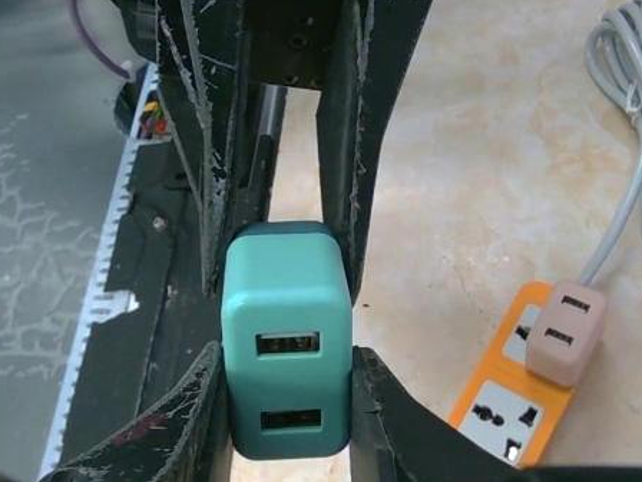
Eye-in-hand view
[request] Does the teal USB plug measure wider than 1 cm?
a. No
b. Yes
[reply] b. Yes
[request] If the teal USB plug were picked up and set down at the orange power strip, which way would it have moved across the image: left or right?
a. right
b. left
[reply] a. right
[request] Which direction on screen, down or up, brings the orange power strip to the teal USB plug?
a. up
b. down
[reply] a. up
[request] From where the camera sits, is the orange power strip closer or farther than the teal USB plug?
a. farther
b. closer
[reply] a. farther
